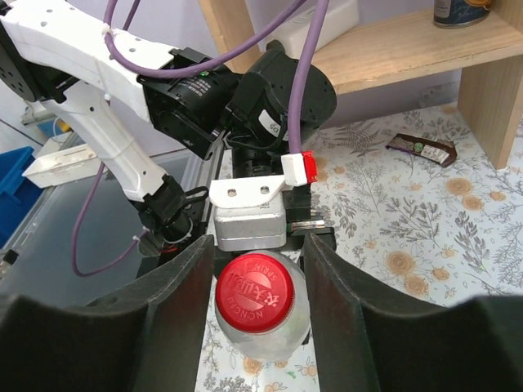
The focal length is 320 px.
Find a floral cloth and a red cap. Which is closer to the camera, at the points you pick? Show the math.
Floral cloth: pixel (435, 230), depth ≈ 49.4 cm
Red cap: pixel (255, 289), depth ≈ 11.9 cm
Depths: 11.9 < 49.4
Answer: red cap
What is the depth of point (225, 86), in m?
0.30
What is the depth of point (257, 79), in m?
0.24
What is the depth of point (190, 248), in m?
0.12
